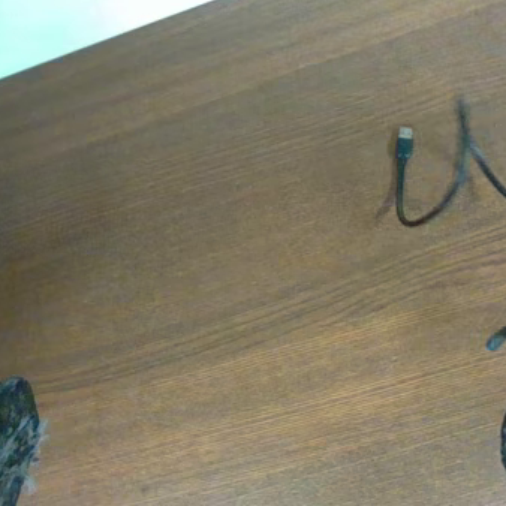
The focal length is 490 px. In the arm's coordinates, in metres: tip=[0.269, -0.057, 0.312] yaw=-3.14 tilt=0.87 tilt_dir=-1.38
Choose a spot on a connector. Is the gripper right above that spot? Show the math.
Connector: at (406, 144)
Spot straight below the gripper: (363, 432)
Gap right in the picture ≈ 0.056 m
Gap up in the picture ≈ 0.258 m
Picture right, in the arm's axes = (cos(yaw), sin(yaw)) = (cos(-3.14), sin(-3.14)) = (-1.000, -0.002)
Picture up, in the arm's axes = (-sin(yaw), cos(yaw)) = (0.002, -1.000)
Move = gap right × picture right + gap up × picture up = 0.056 × (-1.000, -0.002) + 0.258 × (0.002, -1.000) = (-0.055, -0.258) m
New position = tip + move = (0.269, -0.057) + (-0.055, -0.258) = (0.214, -0.315) m
Length of the move = √((-0.055)² + (-0.258)²) = 0.264 m
Lined up (within 0.02 m)? 0.264 ≥ 0.02, so no
